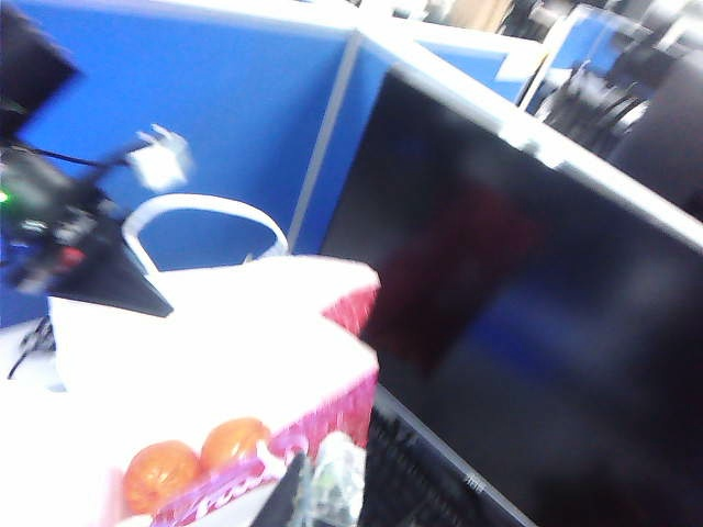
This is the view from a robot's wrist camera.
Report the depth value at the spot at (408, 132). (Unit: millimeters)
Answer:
503mm
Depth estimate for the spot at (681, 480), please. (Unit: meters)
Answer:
0.449m
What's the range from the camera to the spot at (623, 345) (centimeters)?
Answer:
44.2cm
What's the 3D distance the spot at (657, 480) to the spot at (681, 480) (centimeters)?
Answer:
2.0cm
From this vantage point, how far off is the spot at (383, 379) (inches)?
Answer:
24.9in
